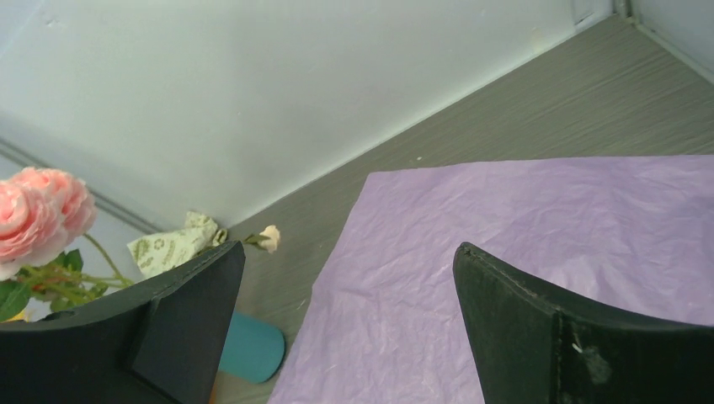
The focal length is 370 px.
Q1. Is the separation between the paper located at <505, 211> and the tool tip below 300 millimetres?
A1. no

